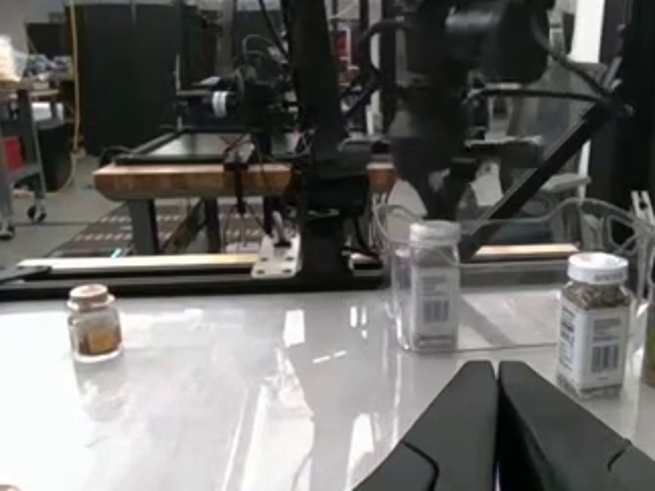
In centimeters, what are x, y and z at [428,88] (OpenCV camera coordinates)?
(8.5, -13.1, 54.8)

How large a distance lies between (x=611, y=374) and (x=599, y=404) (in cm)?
3.1

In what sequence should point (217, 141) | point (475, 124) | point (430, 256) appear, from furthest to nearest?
point (217, 141) > point (475, 124) > point (430, 256)

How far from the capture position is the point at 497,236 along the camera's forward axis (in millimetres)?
846

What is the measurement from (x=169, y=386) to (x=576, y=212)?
530mm

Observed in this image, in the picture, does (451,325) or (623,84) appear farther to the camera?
(623,84)

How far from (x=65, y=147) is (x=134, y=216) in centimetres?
369.3

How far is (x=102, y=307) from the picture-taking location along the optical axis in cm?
61.6

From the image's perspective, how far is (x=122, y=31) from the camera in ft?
15.411

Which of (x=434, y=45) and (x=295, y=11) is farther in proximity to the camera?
(x=295, y=11)

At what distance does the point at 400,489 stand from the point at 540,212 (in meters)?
0.829

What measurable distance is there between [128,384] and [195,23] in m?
3.300

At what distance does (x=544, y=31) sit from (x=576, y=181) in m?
0.356

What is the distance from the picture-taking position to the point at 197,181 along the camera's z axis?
187.8 cm

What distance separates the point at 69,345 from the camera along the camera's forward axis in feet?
2.142

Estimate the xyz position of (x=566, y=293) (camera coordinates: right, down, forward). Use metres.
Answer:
(0.190, 0.037, 0.499)

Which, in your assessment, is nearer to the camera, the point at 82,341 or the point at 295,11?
the point at 82,341

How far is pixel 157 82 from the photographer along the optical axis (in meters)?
4.716

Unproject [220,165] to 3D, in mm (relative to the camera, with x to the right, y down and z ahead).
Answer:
(-289, -221, 1920)

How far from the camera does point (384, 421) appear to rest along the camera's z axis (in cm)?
48.1

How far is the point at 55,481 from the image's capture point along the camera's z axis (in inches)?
17.28

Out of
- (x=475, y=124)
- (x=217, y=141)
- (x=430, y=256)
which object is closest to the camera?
(x=430, y=256)

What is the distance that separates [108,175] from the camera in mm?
1861
